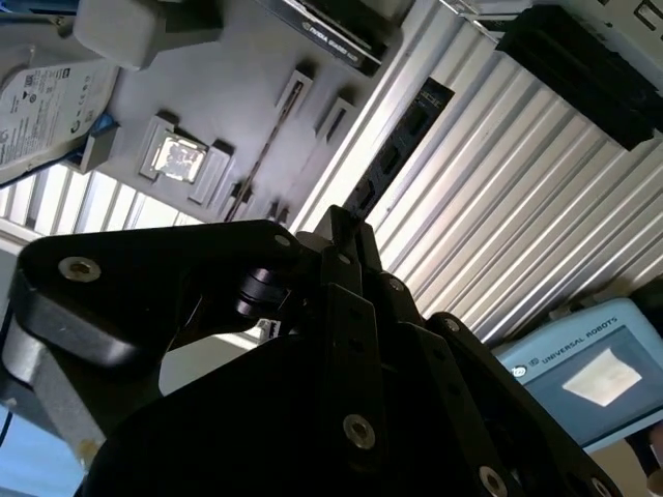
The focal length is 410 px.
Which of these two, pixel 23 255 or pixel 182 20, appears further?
pixel 182 20

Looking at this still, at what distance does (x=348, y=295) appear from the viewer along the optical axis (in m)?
0.096

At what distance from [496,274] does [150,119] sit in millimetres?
340

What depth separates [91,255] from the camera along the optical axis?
0.077m

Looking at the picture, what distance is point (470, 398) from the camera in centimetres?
8.1

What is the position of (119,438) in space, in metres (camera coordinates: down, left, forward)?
(0.026, 0.029, 0.055)

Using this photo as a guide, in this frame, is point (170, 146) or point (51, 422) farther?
point (170, 146)

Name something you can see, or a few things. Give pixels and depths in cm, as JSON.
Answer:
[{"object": "ram", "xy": [398, 149], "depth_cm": 13.9}]

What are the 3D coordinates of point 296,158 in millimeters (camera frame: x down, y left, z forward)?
(-73, 28, 335)

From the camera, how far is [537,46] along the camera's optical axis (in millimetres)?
174

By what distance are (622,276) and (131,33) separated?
0.457 meters

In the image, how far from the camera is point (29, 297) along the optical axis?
0.065 meters

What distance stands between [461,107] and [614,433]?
0.428 metres

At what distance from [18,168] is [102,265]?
0.220m

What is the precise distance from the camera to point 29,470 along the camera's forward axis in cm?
173.1

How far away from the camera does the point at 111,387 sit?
6.7 centimetres

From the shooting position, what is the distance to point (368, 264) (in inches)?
4.96

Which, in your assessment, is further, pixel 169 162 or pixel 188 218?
pixel 188 218
